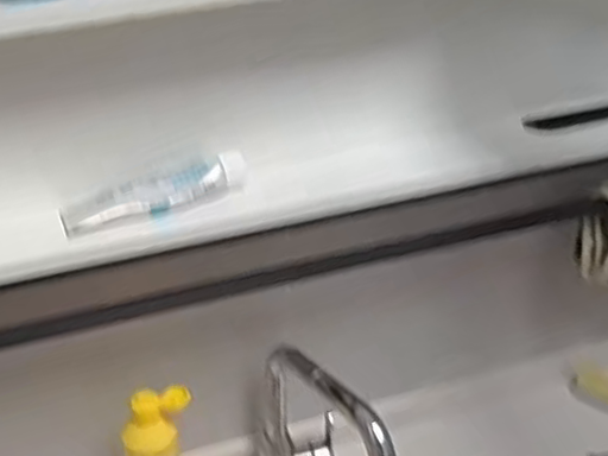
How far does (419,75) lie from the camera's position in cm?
72.0

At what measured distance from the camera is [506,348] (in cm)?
107.2

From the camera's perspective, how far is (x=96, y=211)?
2.103 feet

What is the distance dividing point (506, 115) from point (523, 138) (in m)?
0.028

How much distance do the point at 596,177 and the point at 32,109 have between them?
1.820 ft

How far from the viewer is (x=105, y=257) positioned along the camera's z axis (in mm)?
731

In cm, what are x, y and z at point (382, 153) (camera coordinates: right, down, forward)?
(7.2, -7.1, 75.2)

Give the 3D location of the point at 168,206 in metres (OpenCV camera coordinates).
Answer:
(-0.118, -0.019, 0.653)

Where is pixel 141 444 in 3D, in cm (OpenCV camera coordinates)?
(-15.2, 20.4, 70.3)

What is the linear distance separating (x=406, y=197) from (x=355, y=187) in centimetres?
5.1

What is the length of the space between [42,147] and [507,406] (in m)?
0.712

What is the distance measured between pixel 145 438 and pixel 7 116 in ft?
1.053

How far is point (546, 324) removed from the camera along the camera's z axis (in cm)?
107.5

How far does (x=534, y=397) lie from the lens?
105.8 cm

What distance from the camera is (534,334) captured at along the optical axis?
3.524ft

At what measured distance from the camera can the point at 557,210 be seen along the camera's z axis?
0.832 meters

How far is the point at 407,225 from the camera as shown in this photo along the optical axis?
2.729ft

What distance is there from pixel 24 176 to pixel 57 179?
0.030 meters
